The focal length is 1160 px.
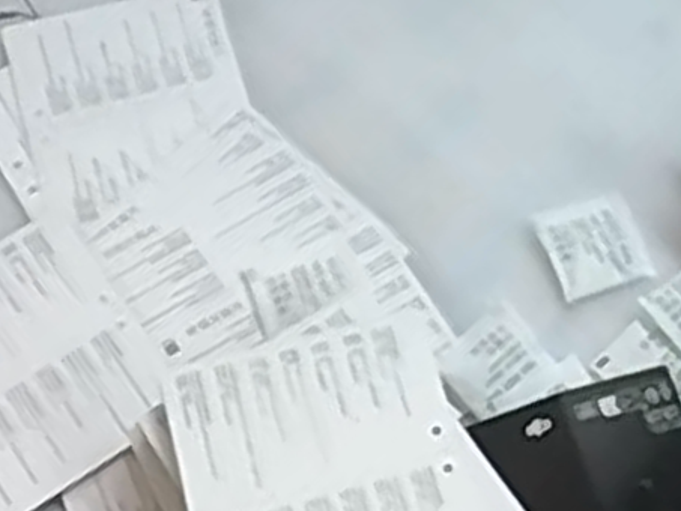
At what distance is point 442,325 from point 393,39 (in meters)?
0.143

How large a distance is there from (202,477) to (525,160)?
7.90 inches

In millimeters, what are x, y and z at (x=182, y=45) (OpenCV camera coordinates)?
(-67, -90, 510)

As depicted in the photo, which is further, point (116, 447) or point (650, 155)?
point (650, 155)

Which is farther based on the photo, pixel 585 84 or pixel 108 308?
pixel 585 84

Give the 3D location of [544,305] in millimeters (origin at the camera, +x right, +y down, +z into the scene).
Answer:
(81, 20, 455)

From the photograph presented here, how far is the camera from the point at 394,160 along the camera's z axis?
49.2cm

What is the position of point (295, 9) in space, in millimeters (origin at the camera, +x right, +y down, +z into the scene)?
(-20, -109, 523)

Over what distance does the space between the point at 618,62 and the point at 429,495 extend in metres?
0.232

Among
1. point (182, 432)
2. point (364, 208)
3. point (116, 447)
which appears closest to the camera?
point (182, 432)

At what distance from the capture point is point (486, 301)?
0.455m

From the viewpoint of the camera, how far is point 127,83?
0.501 meters

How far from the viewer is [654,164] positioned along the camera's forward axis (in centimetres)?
48.5

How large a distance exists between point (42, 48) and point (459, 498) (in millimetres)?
269

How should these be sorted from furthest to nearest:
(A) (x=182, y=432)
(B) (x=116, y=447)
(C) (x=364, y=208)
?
1. (C) (x=364, y=208)
2. (B) (x=116, y=447)
3. (A) (x=182, y=432)

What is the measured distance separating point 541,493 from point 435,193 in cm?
13.7

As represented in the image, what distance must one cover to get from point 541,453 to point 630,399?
4.1 cm

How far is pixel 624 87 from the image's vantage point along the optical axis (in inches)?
19.82

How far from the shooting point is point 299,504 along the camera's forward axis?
1.232 ft

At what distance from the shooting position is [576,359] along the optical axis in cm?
44.4

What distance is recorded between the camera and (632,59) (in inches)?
20.14

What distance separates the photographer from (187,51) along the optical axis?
508mm

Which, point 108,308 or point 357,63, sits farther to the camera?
point 357,63
